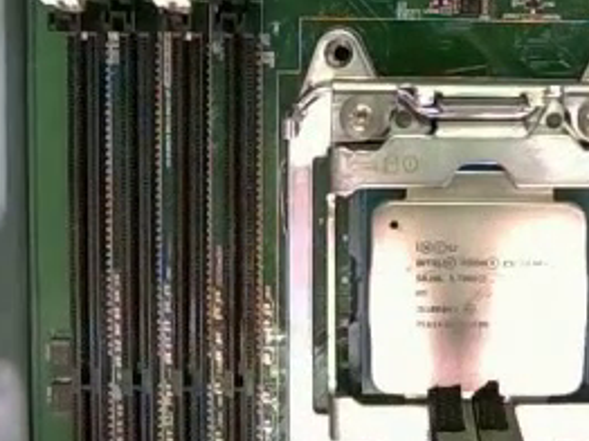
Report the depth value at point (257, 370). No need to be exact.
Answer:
About 0.19 m.
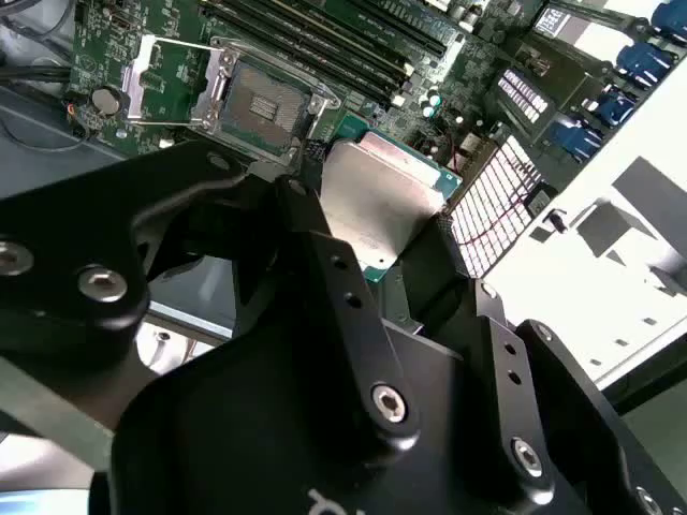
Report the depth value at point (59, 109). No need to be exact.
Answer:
About 0.35 m.
